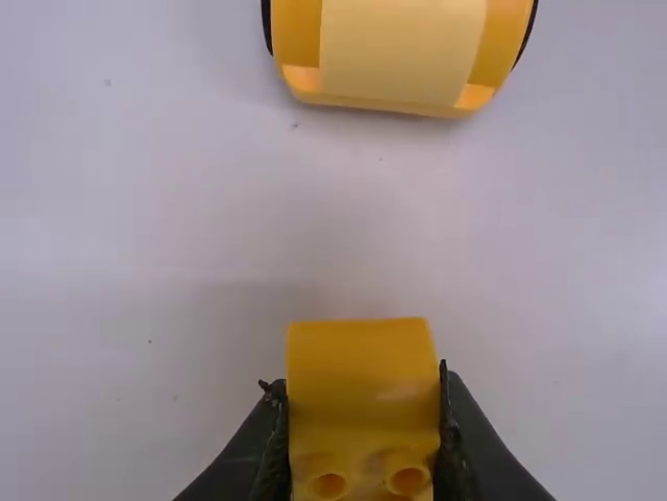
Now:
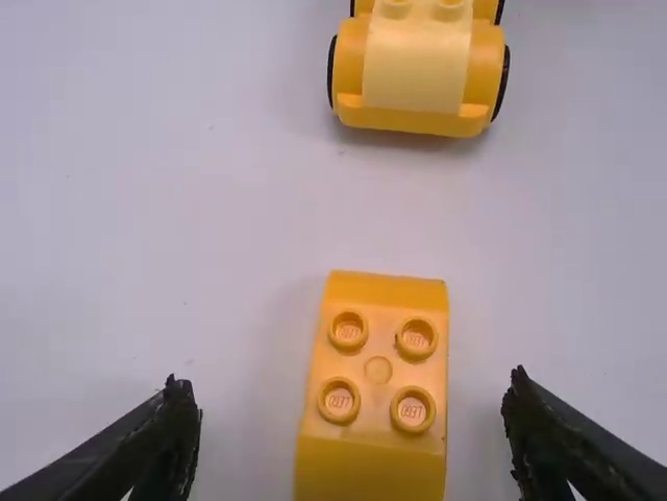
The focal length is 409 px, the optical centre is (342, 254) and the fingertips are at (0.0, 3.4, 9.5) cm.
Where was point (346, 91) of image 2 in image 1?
[295, 64]
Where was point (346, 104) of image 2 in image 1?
[295, 86]
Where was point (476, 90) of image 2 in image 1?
[487, 64]
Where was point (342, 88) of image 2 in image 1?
[288, 60]
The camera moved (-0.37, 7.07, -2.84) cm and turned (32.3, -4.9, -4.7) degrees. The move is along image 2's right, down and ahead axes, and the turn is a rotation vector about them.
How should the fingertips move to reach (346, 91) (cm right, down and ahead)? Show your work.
Match in image 1: (295, 64)
Lens distortion: small
Without the rotation = (295, 64) rotated by (-32.3, 4.9, 4.7) degrees = (339, 306)
Parallax in y = 306 − 91 = 215 px
Pixels from centre = 306 − 254 = 52 px
Depth = (focal length × move down − pixels from centre × move ahead) ÷ parallax = (409 × 7.07 − 52 × (-2.84)) ÷ 215 = (2891.63 − (-147.68)) ÷ 215 = 3039.31 ÷ 215 = 14.1 cm
Right of the camera = (x − centre x) × depth ÷ focal length = (346 − 342) × 14.1 ÷ 409 = 0.1 cm
Down from the camera = (y − centre y) × depth ÷ focal length = (91 − 254) × 14.1 ÷ 409 = -5.6 cm
From the fingertips = (right, down, depth) − fingertips = (0.1, -5.6, 14.1) − (0.0, 3.4, 9.5) = (0.1, -9.0, 4.6) cm
Would closing now pinch that exact spot? no
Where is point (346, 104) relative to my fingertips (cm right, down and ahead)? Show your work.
Match in image 1: (295, 86)
Lens distortion: small
Without the rotation = (295, 86) rotated by (-32.3, 4.9, 4.7) degrees = (337, 324)
Parallax in y = 324 − 104 = 220 px
Pixels from centre = 324 − 254 = 70 px
Depth = (focal length × move down − pixels from centre × move ahead) ÷ parallax = (409 × 7.07 − 70 × (-2.84)) ÷ 220 = (2891.63 − (-198.8)) ÷ 220 = 3090.43 ÷ 220 = 14.0 cm
Right of the camera = (x − centre x) × depth ÷ focal length = (346 − 342) × 14.0 ÷ 409 = 0.1 cm
Down from the camera = (y − centre y) × depth ÷ focal length = (104 − 254) × 14.0 ÷ 409 = -5.1 cm
From the fingertips = (right, down, depth) − fingertips = (0.1, -5.1, 14.0) − (0.0, 3.4, 9.5) = (0.1, -8.5, 4.5) cm
Would closing now pinch that exact spot? no
